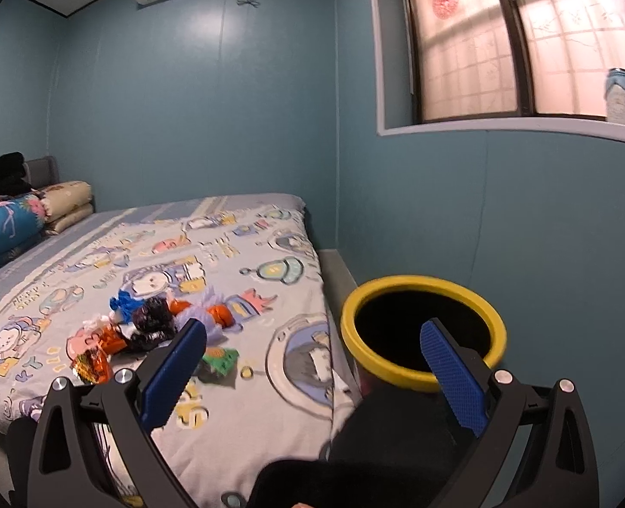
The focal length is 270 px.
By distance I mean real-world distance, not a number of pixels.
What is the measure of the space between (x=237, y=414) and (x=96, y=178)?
7.608 ft

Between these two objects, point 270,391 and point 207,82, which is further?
point 207,82

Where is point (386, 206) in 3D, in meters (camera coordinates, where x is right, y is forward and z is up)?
(0.308, 1.062, 0.195)

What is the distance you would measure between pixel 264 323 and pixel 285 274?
0.21m

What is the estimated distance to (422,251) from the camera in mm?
787

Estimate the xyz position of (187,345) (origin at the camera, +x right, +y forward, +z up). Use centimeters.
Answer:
(-5.0, 9.3, -3.7)

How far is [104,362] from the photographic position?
0.31 meters

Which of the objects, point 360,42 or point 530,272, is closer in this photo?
point 530,272

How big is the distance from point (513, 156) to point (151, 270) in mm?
966

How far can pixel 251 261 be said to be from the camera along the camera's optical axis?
0.74 metres

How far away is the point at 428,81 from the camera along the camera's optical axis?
0.86m

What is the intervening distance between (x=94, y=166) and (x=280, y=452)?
2421mm

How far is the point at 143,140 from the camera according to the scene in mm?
1585

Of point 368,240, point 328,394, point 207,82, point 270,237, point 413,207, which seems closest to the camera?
point 328,394

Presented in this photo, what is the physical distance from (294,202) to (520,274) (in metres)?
1.38

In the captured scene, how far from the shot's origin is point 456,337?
1.454 feet

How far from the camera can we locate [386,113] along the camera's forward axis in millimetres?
1002

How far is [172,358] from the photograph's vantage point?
0.08 metres

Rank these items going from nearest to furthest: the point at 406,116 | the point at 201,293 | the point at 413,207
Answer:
1. the point at 201,293
2. the point at 413,207
3. the point at 406,116

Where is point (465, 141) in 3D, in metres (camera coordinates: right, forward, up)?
(0.363, 0.510, 0.264)

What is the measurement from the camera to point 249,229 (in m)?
1.01

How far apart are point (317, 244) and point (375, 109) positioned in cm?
120.1

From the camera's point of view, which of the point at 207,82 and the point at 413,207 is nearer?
the point at 413,207
